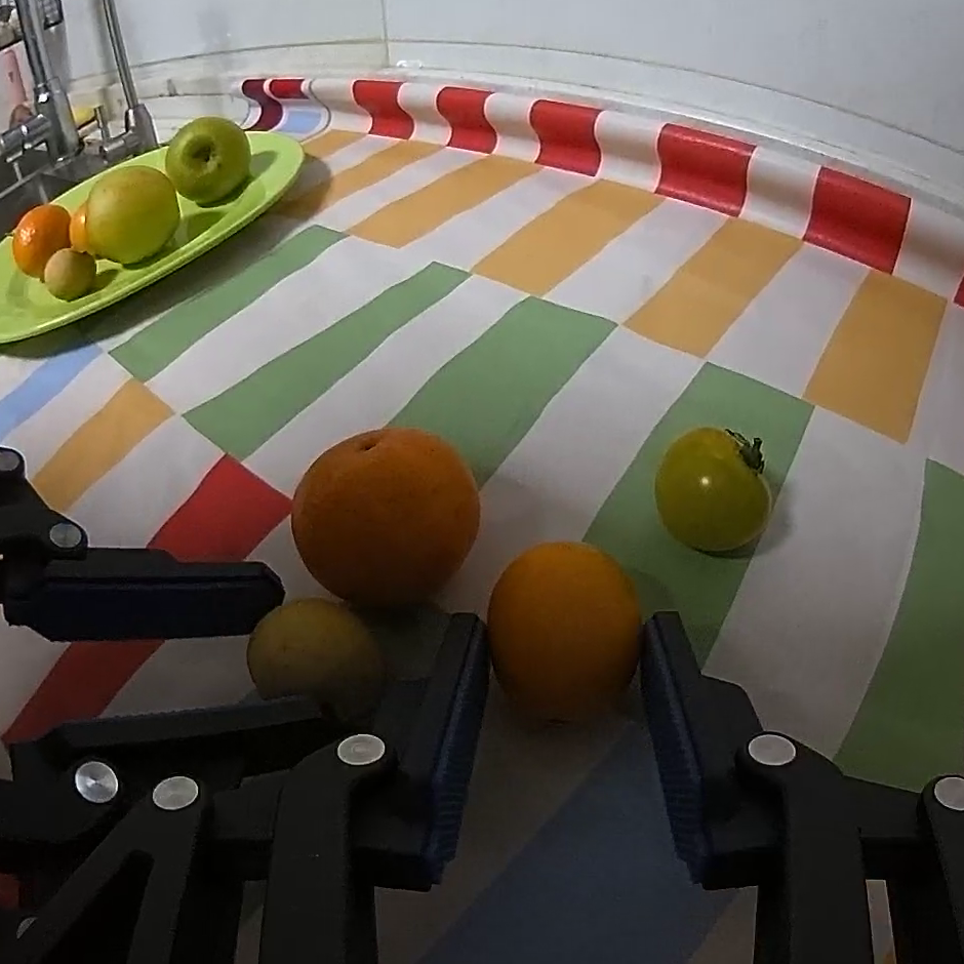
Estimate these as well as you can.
1. Suppose the small yellow fruit @ [315, 658] stays put and the green tomato @ [712, 489] is blown away from it. Would the green tomato @ [712, 489] drift to the right in the photo?
Yes.
2. Using the usual image convention with the origin at the top-left corner, which has a smaller row index: the green tomato @ [712, 489] or the green apple @ [207, 158]?
The green apple.
3. Trimming the picture strip by strip from its top, does the small yellow fruit @ [315, 658] survive longer than the green tomato @ [712, 489]?
Yes.
4. If the camera image is displayed rotated a half-turn, which side, left or right, would the green tomato @ [712, 489] be on relative to the small yellow fruit @ [315, 658]?
Left.
5. If the left half of the photo were blacked out, could you still see the part of the cloth @ [761, 289]?
Yes.
